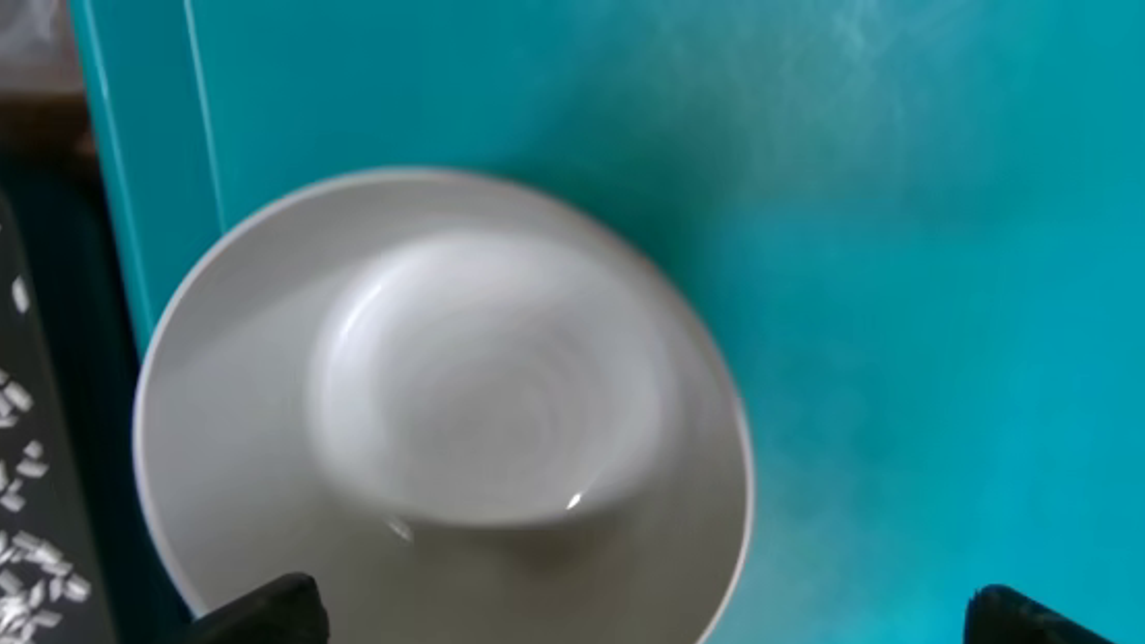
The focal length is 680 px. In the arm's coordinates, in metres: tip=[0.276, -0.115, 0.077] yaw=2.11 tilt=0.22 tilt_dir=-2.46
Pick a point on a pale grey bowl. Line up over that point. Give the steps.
Pale grey bowl: pixel (442, 431)
Spot straight below the gripper: (655, 441)
Offset right in the picture ≈ -0.055 m
Offset up in the picture ≈ 0.000 m
Picture right, in the arm's axes = (cos(yaw), sin(yaw)) = (cos(2.11), sin(2.11)) = (-0.513, 0.858)
Picture up, in the arm's axes = (-sin(yaw), cos(yaw)) = (-0.858, -0.513)
Move = offset right × picture right + offset up × picture up = -0.055 × (-0.513, 0.858) + 0.000 × (-0.858, -0.513) = (0.028, -0.047) m
New position = tip + move = (0.276, -0.115) + (0.028, -0.047) = (0.304, -0.162) m
Length of the move = √(0.028² + (-0.047)²) = 0.055 m
Lined up already (within 0.02 m)? 0.055 ≥ 0.02, so no
